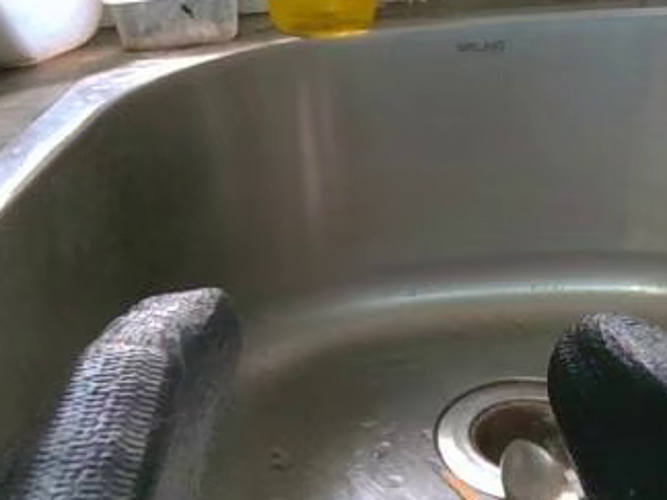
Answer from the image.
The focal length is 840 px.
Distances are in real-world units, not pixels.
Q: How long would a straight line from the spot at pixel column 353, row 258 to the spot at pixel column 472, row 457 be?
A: Roughly 6.0 inches in a straight line.
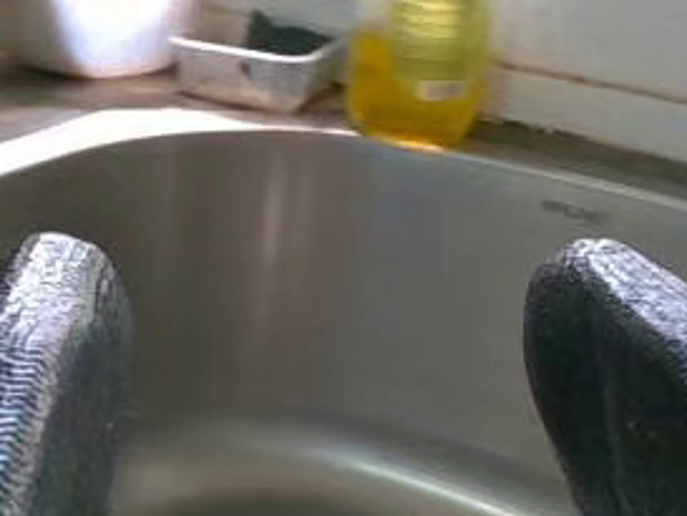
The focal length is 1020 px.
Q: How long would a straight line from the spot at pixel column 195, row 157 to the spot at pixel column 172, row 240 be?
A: Roughly 1.7 inches in a straight line.
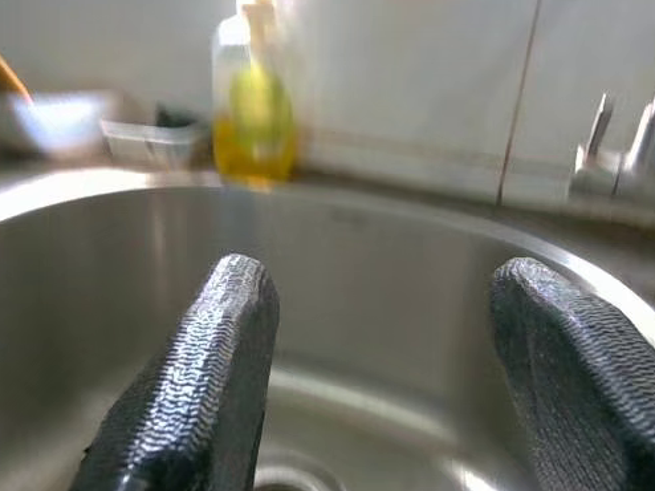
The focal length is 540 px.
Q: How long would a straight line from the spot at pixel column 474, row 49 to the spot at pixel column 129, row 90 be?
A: Roughly 12.8 inches in a straight line.
